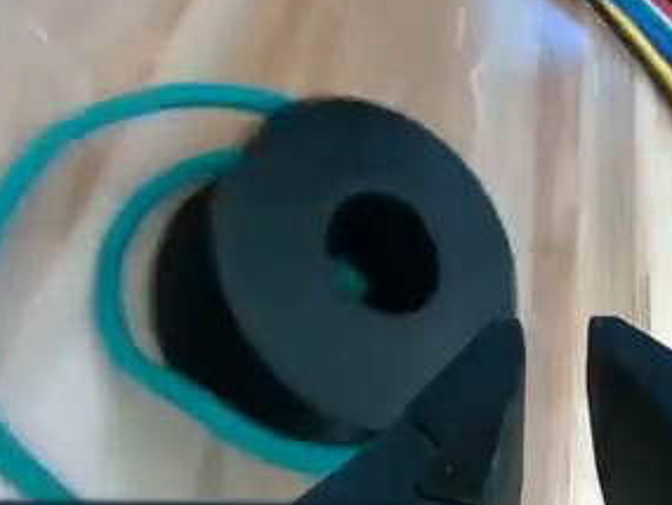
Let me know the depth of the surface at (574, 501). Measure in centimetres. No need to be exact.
19 centimetres
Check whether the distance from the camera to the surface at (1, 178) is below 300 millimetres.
Yep
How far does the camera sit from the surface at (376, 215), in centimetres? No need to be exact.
16 centimetres
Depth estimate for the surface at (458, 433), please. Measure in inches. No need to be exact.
3 inches
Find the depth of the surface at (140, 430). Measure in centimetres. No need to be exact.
15 centimetres
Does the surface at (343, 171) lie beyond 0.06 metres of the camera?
Yep
